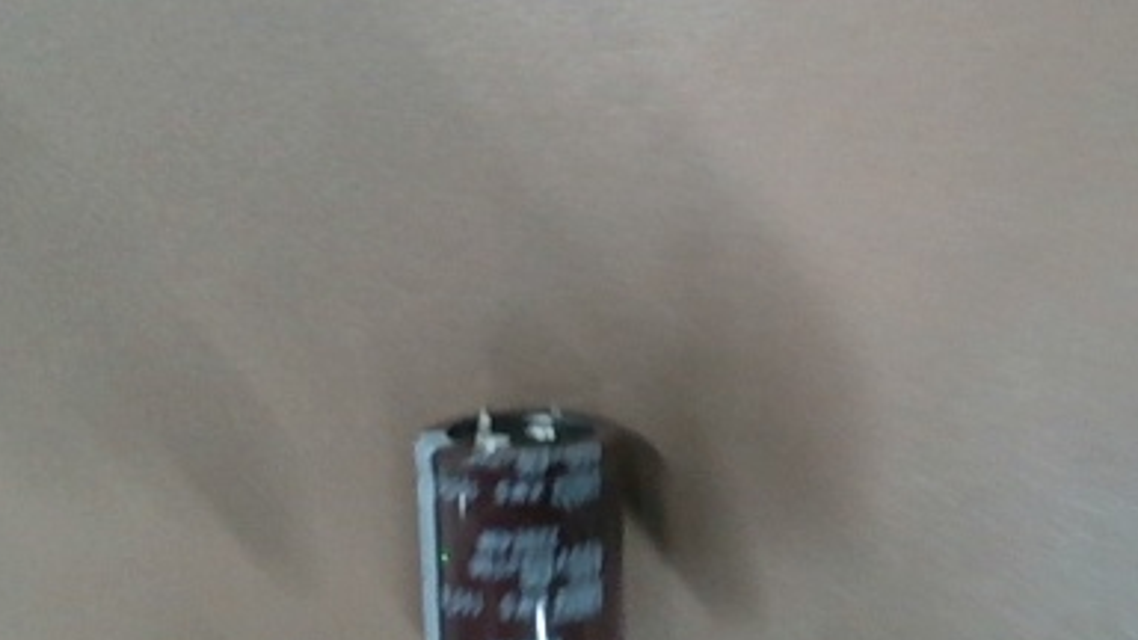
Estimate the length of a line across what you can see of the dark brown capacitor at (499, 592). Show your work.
Actual span ≈ 2.7 cm
Edges: (422, 592), (620, 592)
Apparent span = 620 - 422 = 198 px
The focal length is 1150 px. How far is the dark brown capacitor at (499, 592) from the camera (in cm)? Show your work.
Distance from the camera = focal length × actual span / apparent span = 1150 × 2.7 / 198 = 15.7 cm
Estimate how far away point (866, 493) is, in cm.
17.6
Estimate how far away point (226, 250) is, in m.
0.18
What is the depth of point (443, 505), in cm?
15.4
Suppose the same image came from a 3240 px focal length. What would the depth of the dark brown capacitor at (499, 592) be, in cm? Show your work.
Distance from the camera = focal length × actual span / apparent span = 3240 × 2.7 / 198 = 44.2 cm
